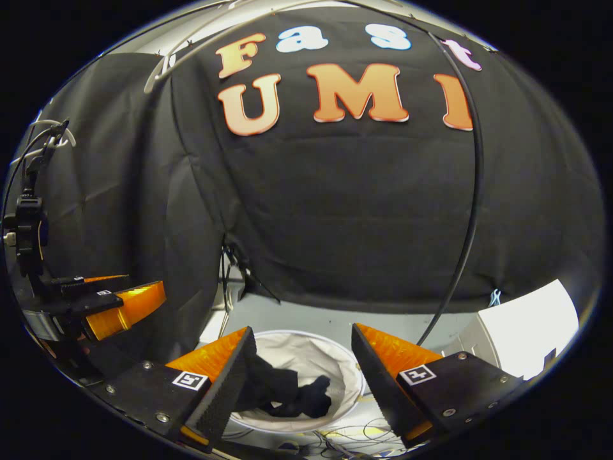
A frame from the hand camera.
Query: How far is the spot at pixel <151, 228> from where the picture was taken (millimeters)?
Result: 780 mm, roughly.
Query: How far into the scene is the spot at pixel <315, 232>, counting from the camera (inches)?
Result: It's 36 in away.
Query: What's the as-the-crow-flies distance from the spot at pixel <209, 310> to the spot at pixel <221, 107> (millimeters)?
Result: Approximately 1241 mm.
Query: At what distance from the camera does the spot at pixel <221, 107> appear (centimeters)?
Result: It's about 79 cm away.
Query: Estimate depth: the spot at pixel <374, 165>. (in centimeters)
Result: 73 cm, roughly.
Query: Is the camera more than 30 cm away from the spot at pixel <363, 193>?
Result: Yes
